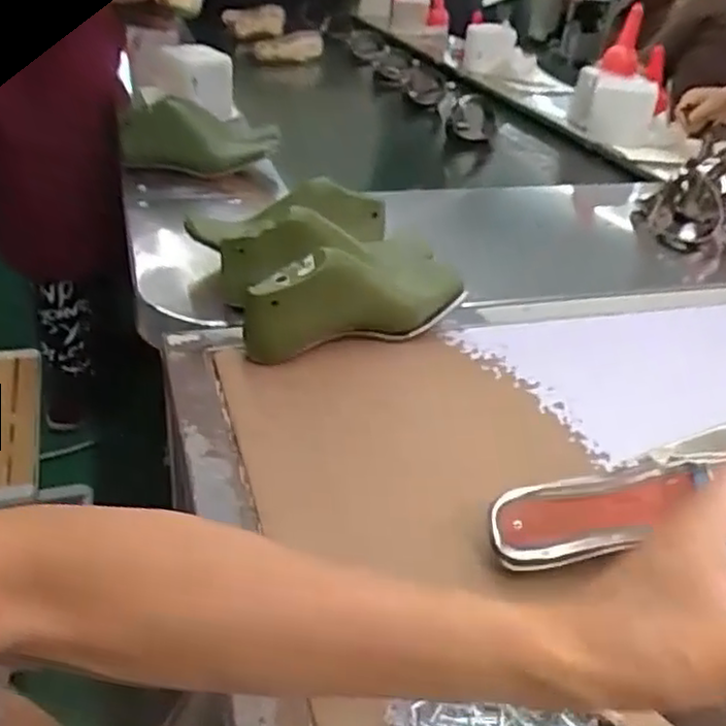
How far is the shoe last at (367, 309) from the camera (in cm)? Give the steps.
Opposite edges: (243, 325), (463, 282)
Actual size ≈ 21.8 cm
Apparent size = √((463 − 243)² + (325 − 282)²) = 224 px
Focal length ≈ 750 px
Depth = focal length × actual size ÷ apparent size = 750 × 21.8 ÷ 224 = 73.0 cm
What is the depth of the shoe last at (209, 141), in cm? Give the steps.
Opposite edges: (120, 129), (277, 146)
Actual size ≈ 23.8 cm
Apparent size = √((277 − 120)² + (146 − 129)²) = 158 px
Depth = focal length × actual size ÷ apparent size = 750 × 23.8 ÷ 158 = 113.0 cm
